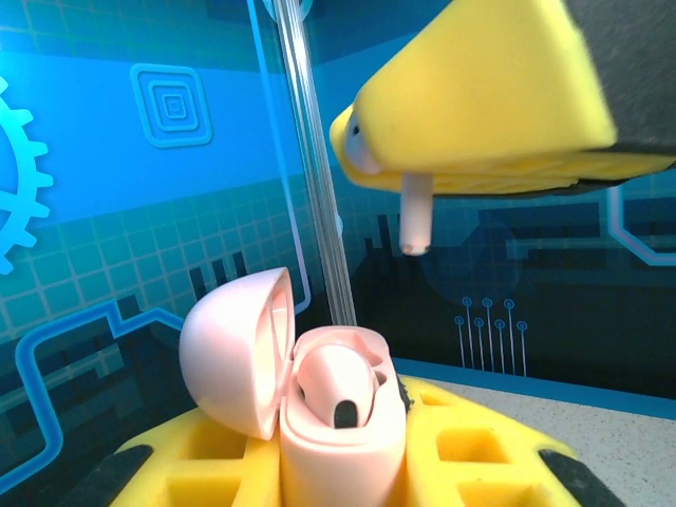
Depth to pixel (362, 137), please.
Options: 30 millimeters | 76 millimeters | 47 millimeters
76 millimeters
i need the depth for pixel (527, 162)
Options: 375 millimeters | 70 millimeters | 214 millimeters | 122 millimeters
70 millimeters
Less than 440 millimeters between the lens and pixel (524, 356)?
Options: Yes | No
No
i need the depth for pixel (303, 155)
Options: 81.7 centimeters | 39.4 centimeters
81.7 centimeters
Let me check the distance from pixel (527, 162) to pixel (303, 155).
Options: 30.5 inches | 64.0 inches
30.5 inches
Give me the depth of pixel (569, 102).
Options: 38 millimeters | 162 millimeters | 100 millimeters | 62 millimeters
62 millimeters
